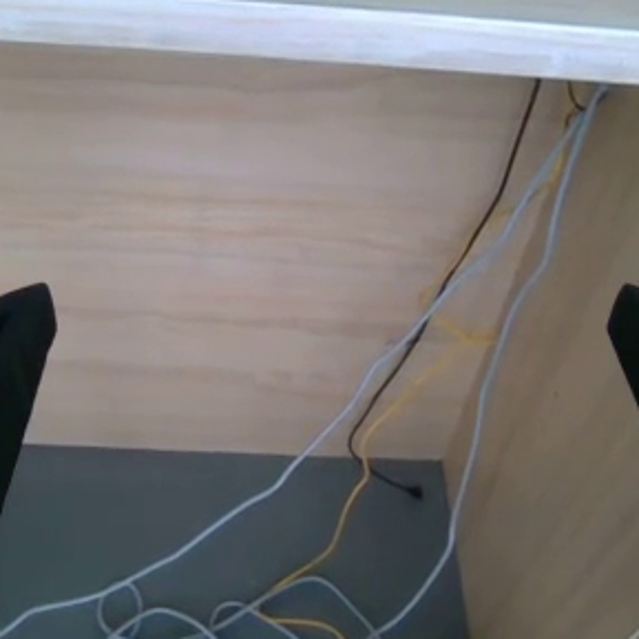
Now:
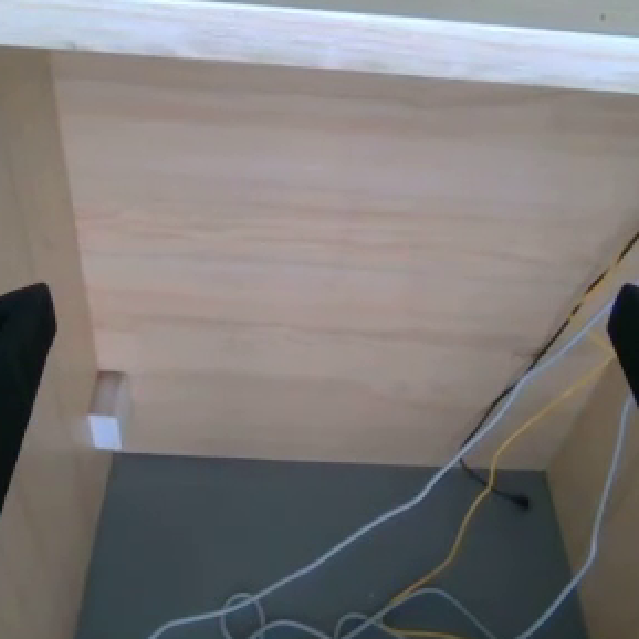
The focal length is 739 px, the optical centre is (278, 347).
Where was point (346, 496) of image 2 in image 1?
[235, 484]
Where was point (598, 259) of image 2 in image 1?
[455, 244]
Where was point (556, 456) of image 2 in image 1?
[450, 445]
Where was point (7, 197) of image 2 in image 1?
out of view
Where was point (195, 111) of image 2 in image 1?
[23, 98]
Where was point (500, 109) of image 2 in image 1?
[323, 94]
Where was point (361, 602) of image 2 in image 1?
[241, 590]
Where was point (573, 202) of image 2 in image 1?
[415, 187]
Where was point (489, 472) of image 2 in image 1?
[384, 462]
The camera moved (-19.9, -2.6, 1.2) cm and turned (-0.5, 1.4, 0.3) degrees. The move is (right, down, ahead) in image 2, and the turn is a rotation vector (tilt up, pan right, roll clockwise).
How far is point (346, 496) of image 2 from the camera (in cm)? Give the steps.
Match in image 1: (235, 484)
Lens distortion: small
Without the rotation = (235, 484) rotated by (0.5, -1.4, -0.3) degrees = (218, 478)
Shift in x = 218 - 346 = -128 px
Pixels from centre = 218 - 278 = -60 px
Depth = (focal length * move right - pixels from centre * move ahead) / shift = (739 * (-19.9) - (-60) * 1.2) / (-128) = (-14706.1 - (-72)) / (-128) = -14634.1 / (-128) = 114.3 cm
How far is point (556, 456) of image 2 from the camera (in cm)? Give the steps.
Match in image 1: (450, 445)
Lens distortion: small
Without the rotation = (450, 445) rotated by (0.5, -1.4, -0.3) degrees = (431, 437)
Shift in x = 431 - 556 = -125 px
Pixels from centre = 431 - 278 = 153 px
Depth = (focal length * move right - pixels from centre * move ahead) / shift = (739 * (-19.9) - 153 * 1.2) / (-125) = (-14706.1 - 183.6) / (-125) = -14889.7 / (-125) = 119.1 cm
